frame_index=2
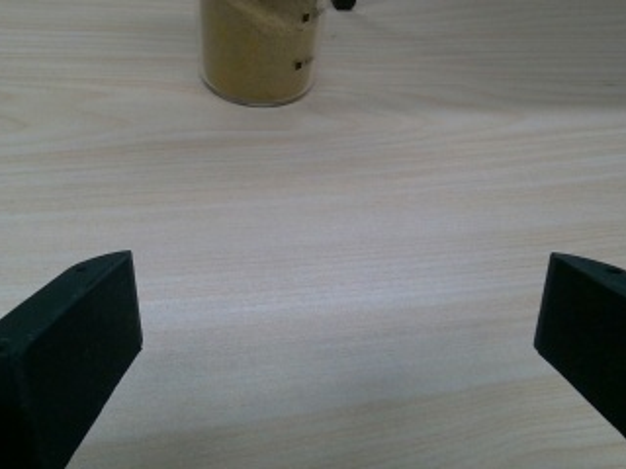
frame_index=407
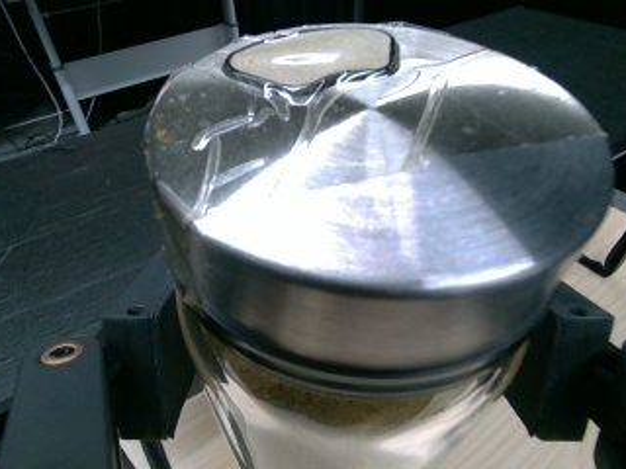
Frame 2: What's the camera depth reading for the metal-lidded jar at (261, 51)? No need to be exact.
It's about 26 centimeters away.
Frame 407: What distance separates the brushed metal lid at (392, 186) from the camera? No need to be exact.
It's about 5 centimeters away.
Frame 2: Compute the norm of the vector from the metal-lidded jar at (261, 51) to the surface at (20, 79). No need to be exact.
~17 centimeters
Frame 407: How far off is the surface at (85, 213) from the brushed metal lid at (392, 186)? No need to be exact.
It comes to 19 centimeters.
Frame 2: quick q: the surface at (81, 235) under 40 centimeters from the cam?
yes
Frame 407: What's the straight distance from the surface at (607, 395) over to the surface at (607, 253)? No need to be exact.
About 45 centimeters apart.
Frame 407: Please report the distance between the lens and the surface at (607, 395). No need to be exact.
It's about 7 centimeters away.
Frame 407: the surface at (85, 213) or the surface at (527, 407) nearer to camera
The surface at (527, 407) sits closer.
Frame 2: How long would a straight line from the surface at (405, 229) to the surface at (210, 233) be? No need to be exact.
Estimated: 10 centimeters.
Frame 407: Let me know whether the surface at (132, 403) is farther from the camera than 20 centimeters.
no
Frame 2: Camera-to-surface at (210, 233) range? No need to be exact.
That's 21 centimeters.
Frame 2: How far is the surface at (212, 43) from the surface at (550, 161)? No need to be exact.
I get 24 centimeters.
